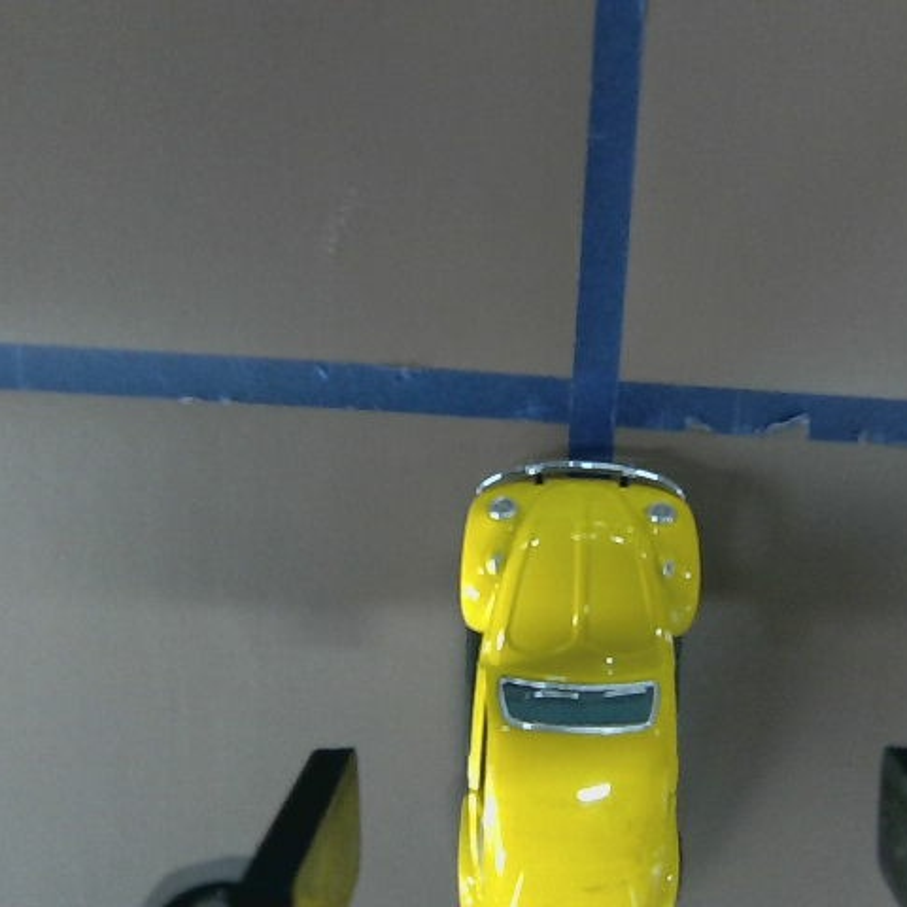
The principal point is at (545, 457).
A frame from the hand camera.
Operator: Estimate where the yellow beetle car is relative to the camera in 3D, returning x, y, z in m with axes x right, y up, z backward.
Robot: 0.006, -0.054, -0.159
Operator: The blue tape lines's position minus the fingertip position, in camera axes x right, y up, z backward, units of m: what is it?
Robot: 0.001, 0.108, -0.019
